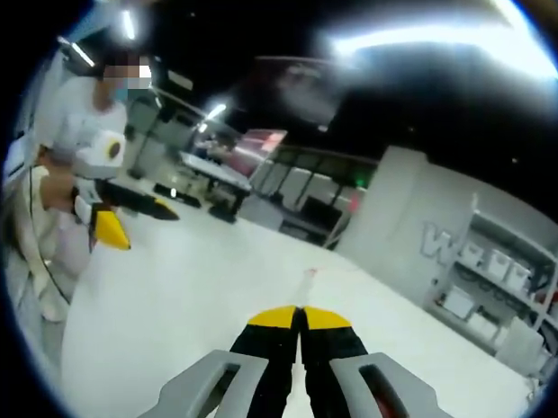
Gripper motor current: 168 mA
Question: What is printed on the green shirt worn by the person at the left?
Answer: The person's shirt is white, not green.

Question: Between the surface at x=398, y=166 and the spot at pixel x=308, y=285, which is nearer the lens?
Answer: the spot at pixel x=308, y=285

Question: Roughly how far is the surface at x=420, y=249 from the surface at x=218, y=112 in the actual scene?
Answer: 17.1 ft

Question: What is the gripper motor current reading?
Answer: 168 mA

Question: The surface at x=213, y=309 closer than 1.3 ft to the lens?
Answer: yes

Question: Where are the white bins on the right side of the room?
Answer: On the shelves

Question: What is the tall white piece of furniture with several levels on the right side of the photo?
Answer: It is a shelving unit.

